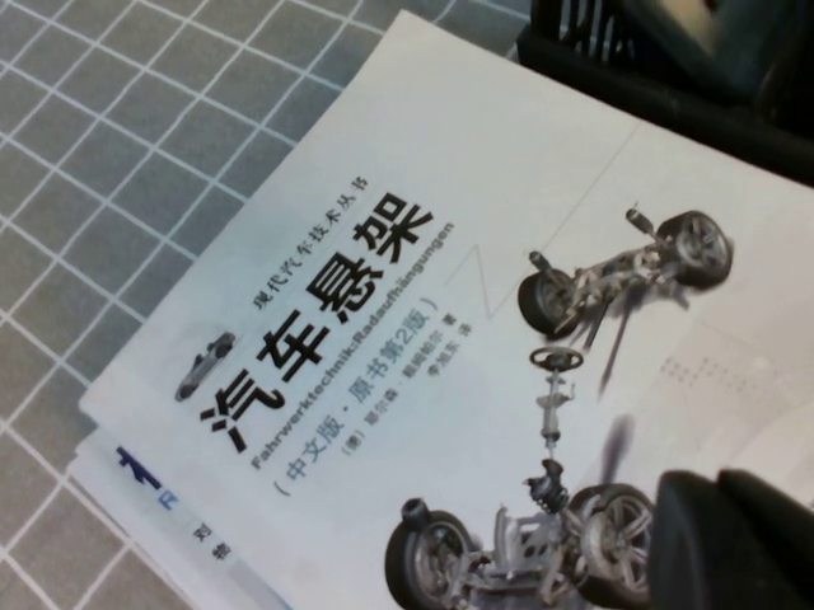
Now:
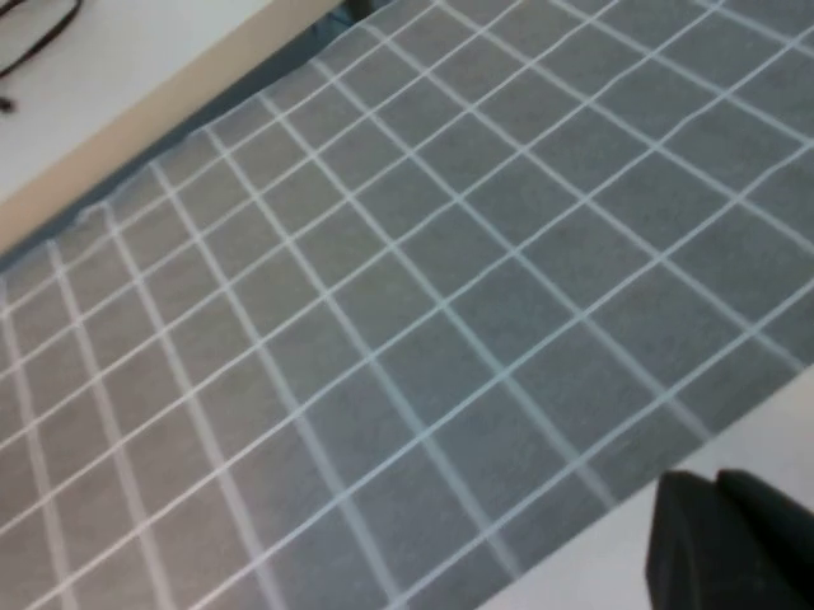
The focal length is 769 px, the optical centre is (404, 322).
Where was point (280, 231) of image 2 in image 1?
out of view
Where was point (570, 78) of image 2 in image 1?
out of view
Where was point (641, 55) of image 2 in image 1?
out of view
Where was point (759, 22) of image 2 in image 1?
out of view
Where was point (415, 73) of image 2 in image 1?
out of view
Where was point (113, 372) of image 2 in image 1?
out of view
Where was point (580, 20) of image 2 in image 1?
out of view
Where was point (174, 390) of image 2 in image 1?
out of view
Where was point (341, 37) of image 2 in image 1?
out of view
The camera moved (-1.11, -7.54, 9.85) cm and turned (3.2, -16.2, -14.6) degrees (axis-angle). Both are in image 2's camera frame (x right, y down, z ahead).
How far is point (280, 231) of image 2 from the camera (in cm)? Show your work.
Match in image 1: out of view, so can't triangulate
Depth by eye: about 38.9 cm
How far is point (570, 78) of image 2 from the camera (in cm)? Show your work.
Match in image 1: out of view, so can't triangulate
Depth by eye: about 37.2 cm
